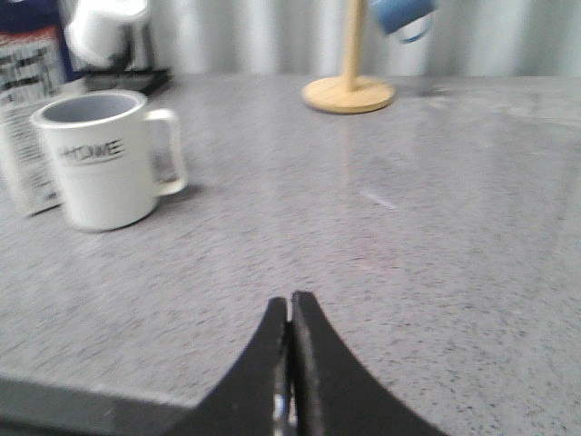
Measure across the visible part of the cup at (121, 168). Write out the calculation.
Real size: about 11.8 cm
Edge pixels: (94, 91), (140, 219)
Size in pixels = sqrt((140 - 94)^2 + (219 - 91)^2) = 136 px
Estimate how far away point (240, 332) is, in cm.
27.7
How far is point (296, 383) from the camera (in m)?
0.092
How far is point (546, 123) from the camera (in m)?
0.538
